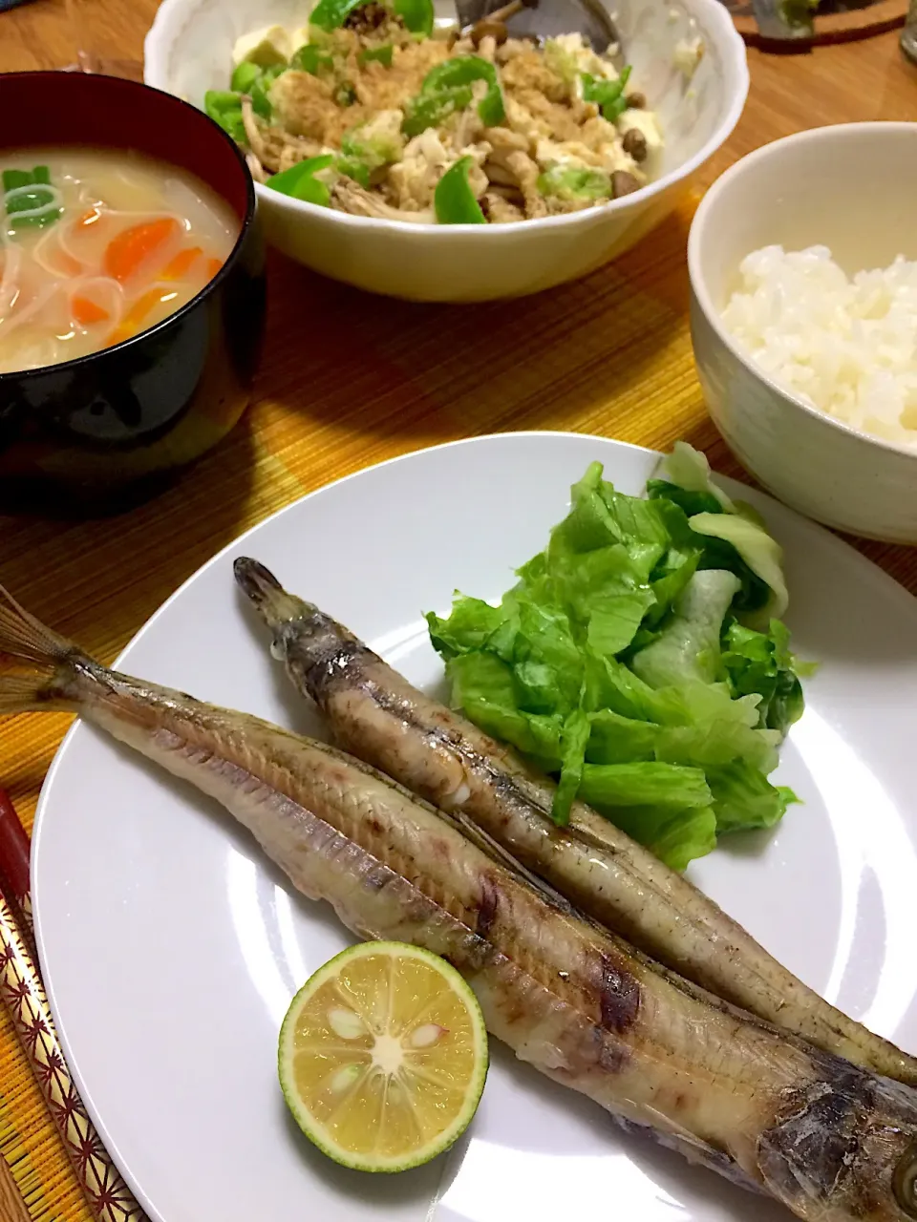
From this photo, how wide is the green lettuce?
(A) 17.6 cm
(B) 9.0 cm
B
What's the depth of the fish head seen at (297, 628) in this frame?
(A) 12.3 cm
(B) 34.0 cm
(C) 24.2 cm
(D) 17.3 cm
B
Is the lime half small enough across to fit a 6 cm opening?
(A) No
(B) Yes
B
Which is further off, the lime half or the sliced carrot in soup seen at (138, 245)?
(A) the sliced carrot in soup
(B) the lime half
A
